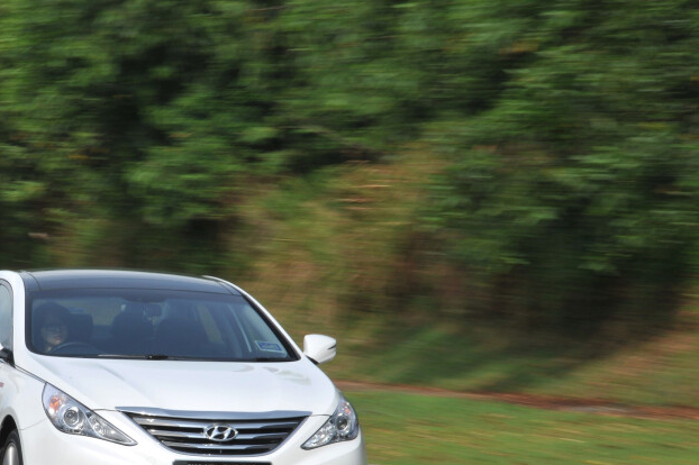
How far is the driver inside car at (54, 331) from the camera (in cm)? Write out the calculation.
Edge pixels: (54, 302), (50, 354)
Actual size ≈ 30.3 cm
Apparent size = √((54 − 50)² + (354 − 302)²) = 52 px
Focal length ≈ 3700 px
Distance from the camera = focal length × actual size ÷ apparent size = 3700 × 30.3 ÷ 52 = 2156.0 cm
